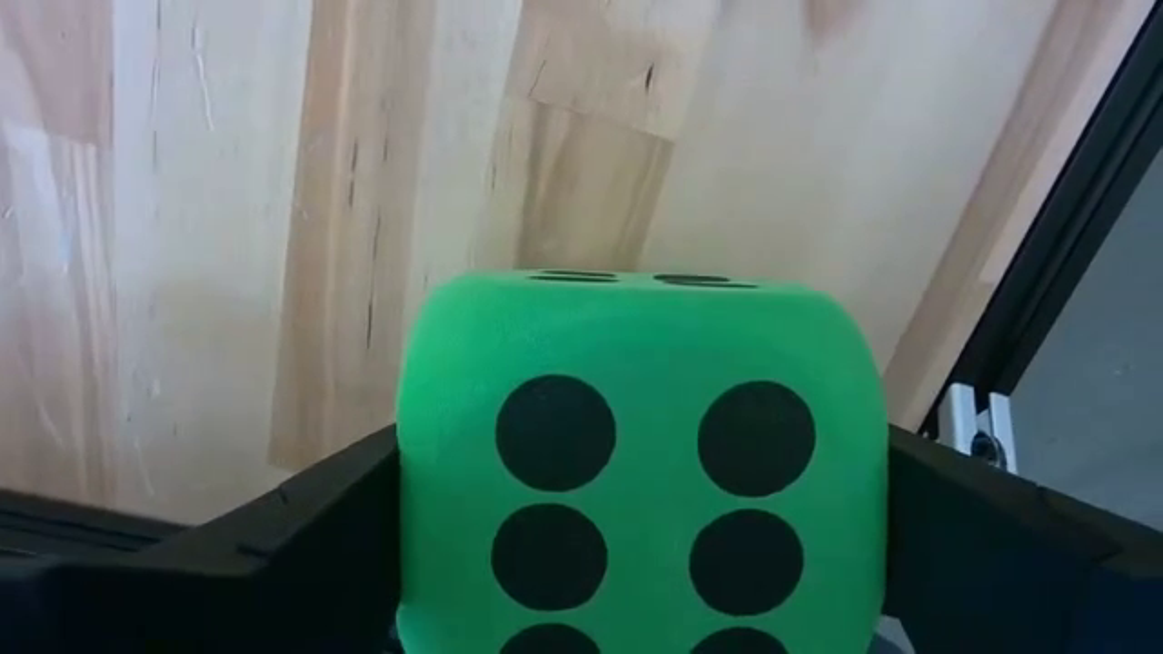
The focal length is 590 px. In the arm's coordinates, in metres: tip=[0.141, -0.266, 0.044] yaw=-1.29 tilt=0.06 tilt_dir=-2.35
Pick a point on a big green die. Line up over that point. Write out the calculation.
Big green die: pixel (640, 475)
Spot straight below the gripper: (641, 435)
Gap right in the picture ≈ -0.003 m
Gap up in the picture ≈ 0.010 m (measured in the arm's xy plane; from this camera angle, the point appears below the landing spot)
Picture right, in the arm's axes = (cos(yaw), sin(yaw)) = (cos(-1.29), sin(-1.29)) = (0.277, -0.961)
Picture up, in the arm's axes = (-sin(yaw), cos(yaw)) = (0.961, 0.277)
Move = gap right * picture right + gap up * picture up = -0.003 * (0.277, -0.961) + 0.010 * (0.961, 0.277) = (0.009, 0.006) m
Goal = tip + move = (0.141, -0.266) + (0.009, 0.006) = (0.150, -0.260) m
Distance to move = sqrt(0.009^2 + 0.006^2) = 0.011 m
Lined up already (within 0.02 m)? 0.011 < 0.02, so yes
